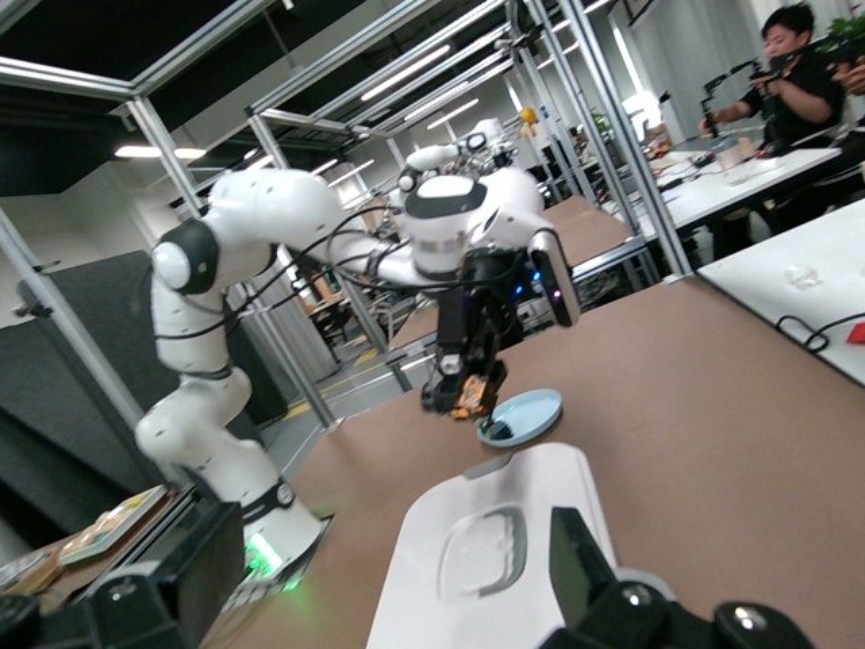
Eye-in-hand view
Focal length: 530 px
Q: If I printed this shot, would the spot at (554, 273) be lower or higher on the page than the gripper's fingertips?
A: higher
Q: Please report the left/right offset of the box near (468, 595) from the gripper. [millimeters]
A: 41 millimeters to the right
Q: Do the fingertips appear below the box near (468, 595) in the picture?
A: no
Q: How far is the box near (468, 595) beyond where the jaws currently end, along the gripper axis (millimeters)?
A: 255 millimeters
